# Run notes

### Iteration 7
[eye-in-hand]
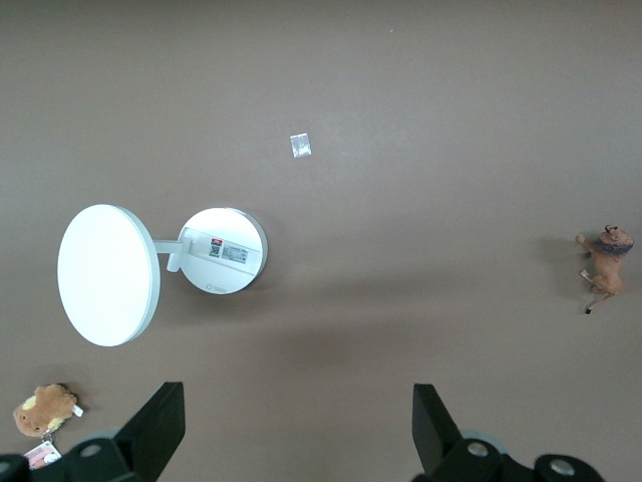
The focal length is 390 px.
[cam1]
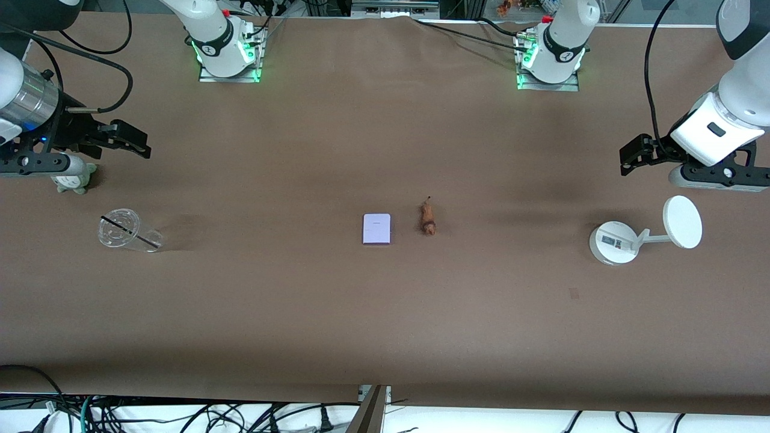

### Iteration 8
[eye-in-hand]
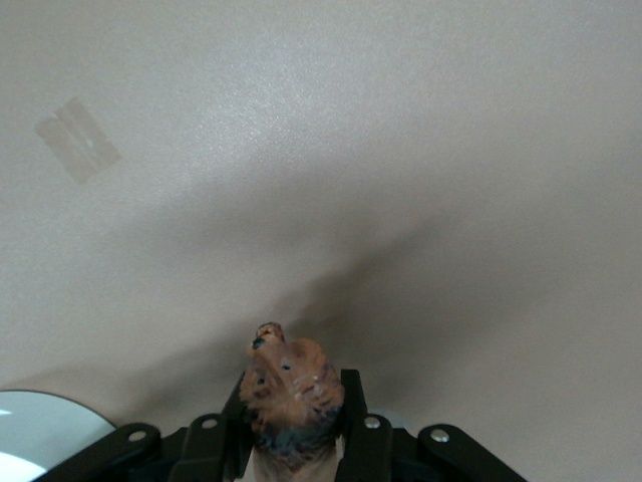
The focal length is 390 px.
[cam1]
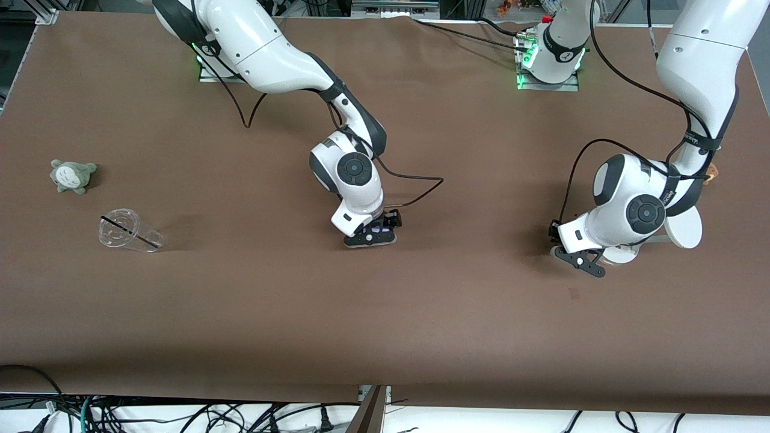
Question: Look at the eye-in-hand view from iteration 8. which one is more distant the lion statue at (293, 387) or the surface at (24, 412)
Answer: I think the surface at (24, 412).


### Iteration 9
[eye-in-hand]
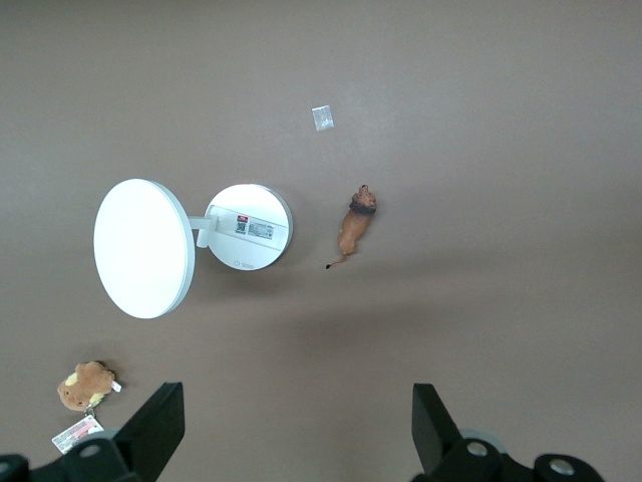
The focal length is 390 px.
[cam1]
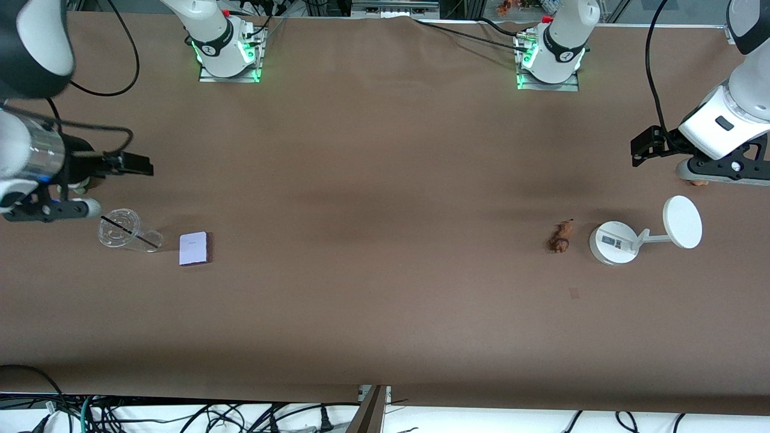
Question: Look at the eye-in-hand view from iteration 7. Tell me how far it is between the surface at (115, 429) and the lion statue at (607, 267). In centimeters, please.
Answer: Close to 73.9 cm.

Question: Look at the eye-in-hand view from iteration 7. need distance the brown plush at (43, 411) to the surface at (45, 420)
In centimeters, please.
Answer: Somewhere around 1.4 cm.

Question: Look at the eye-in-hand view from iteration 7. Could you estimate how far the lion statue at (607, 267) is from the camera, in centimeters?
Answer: About 49.6 cm from the camera.

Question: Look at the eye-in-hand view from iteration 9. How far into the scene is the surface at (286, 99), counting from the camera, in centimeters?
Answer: It's about 52.8 cm away.

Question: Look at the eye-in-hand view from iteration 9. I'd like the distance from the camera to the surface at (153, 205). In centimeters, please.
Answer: It's 31.9 cm away.

